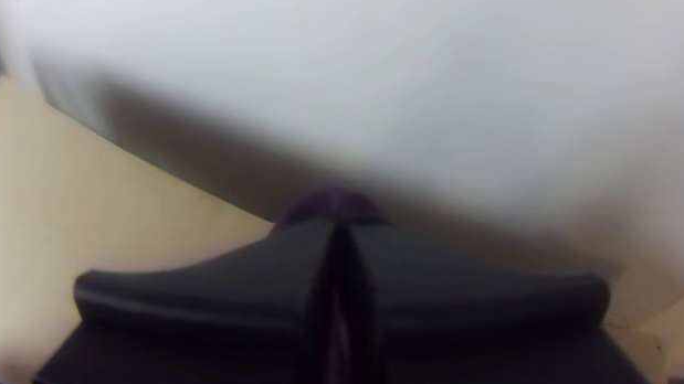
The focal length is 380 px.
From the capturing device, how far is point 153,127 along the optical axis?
30.54 inches

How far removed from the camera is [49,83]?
35.77 inches

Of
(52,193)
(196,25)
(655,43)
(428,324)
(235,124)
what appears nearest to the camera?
(428,324)

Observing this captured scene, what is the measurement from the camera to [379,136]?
52.4 cm

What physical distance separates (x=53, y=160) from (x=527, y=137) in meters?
0.642

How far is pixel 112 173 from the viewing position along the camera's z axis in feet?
1.411

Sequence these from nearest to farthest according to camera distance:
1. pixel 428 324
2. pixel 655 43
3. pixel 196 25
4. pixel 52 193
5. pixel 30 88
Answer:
pixel 428 324 < pixel 655 43 < pixel 52 193 < pixel 196 25 < pixel 30 88

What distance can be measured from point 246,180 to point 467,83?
0.496 m

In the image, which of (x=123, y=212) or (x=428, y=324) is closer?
(x=428, y=324)

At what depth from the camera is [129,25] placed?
563 millimetres

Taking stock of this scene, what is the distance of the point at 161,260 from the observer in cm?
37.4

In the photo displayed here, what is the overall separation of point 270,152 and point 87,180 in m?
0.319

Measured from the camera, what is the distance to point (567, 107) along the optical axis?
378mm

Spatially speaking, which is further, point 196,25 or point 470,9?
point 196,25

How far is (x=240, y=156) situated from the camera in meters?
0.702

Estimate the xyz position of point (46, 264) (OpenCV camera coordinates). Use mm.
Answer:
(-341, 104, 341)

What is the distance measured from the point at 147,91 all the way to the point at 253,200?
0.323m

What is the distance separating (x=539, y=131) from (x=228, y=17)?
1.444 feet

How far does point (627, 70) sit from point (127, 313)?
1.482 feet

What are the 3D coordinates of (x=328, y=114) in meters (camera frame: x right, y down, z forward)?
(-0.019, -0.110, 0.529)

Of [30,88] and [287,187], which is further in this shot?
[30,88]

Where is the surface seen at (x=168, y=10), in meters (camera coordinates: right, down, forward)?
(-0.276, -0.274, 0.500)

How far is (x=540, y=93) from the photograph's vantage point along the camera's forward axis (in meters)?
0.378
